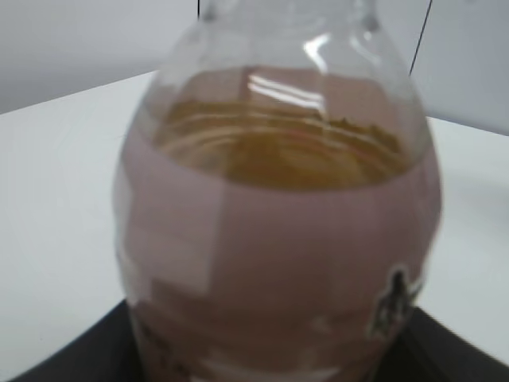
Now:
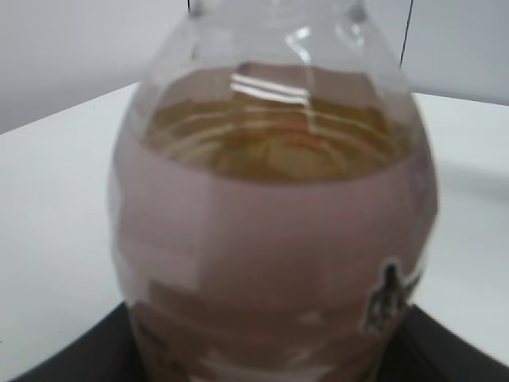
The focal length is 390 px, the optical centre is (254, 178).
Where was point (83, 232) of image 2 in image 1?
[63, 230]
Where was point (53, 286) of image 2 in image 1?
[26, 288]
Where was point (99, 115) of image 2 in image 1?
[89, 104]
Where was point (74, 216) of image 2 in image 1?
[54, 211]
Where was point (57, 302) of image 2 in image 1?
[29, 306]
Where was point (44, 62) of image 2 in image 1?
[35, 43]
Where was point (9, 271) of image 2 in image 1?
out of view
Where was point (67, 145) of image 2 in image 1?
[52, 133]
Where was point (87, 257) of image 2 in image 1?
[65, 258]
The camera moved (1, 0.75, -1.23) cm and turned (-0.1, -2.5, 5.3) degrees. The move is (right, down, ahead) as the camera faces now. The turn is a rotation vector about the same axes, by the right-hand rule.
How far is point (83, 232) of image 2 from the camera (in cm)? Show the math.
Match in image 1: (63, 230)
Lens distortion: small
Corrected for the turn = (63, 230) rotated by (0.1, 2.5, -5.3) degrees = (89, 245)
Parallax in y = 245 - 232 = 13 px
Pixels from centre = 245 - 178 = 67 px
Depth = (focal length × move down - pixels from centre × move ahead) / parallax = (390 × 0.75 - 67 × (-1.23)) / 13 = (292.5 - (-82.41)) / 13 = 374.91 / 13 = 28.8 cm
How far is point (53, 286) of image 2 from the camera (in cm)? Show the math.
Match in image 1: (26, 288)
Lens distortion: small
Corrected for the turn = (26, 288) rotated by (0.1, 2.5, -5.3) degrees = (59, 304)
Parallax in y = 304 - 286 = 18 px
Pixels from centre = 304 - 178 = 126 px
Depth = (focal length × move down - pixels from centre × move ahead) / parallax = (390 × 0.75 - 126 × (-1.23)) / 18 = (292.5 - (-154.98)) / 18 = 447.48 / 18 = 24.9 cm
